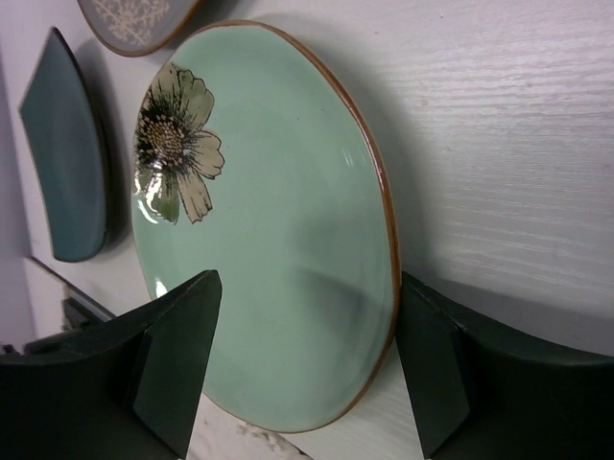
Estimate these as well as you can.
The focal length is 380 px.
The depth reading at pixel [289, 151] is 16.5cm.
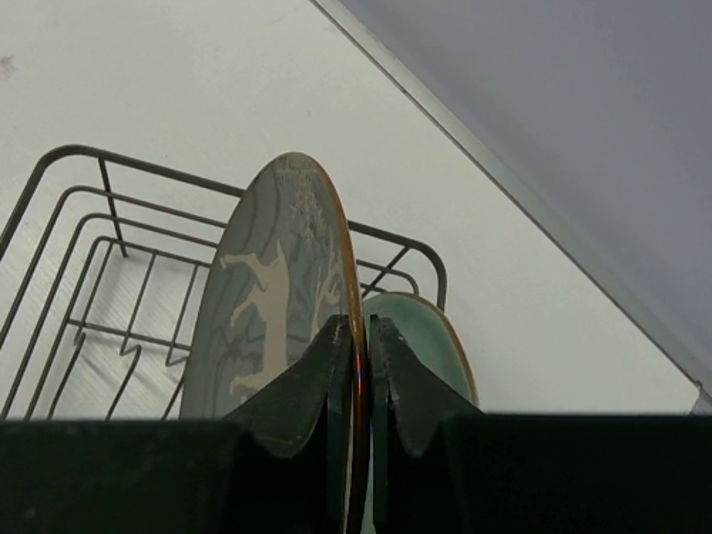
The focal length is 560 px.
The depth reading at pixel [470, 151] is 55.1cm.
